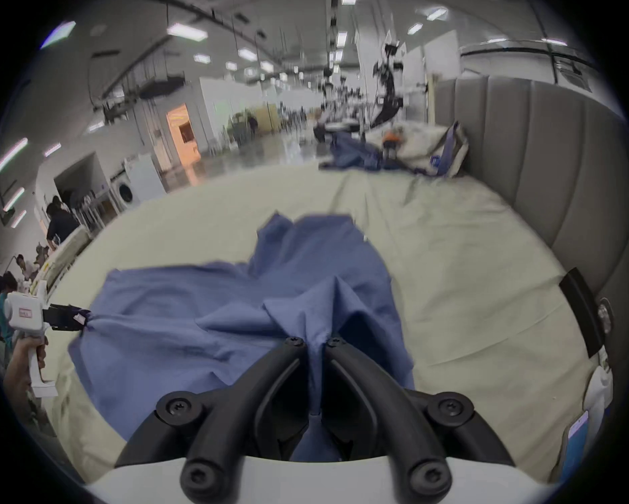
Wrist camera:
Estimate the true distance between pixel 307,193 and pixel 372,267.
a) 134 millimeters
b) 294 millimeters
b)
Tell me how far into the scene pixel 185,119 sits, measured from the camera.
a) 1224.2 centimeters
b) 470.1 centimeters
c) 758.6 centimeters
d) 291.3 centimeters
b)
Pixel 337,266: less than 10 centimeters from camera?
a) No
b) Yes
a)
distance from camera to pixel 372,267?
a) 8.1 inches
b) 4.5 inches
a)
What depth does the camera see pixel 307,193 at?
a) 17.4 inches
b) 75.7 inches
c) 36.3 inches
a)
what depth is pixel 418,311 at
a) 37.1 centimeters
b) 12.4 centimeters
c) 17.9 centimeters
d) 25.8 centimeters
c)
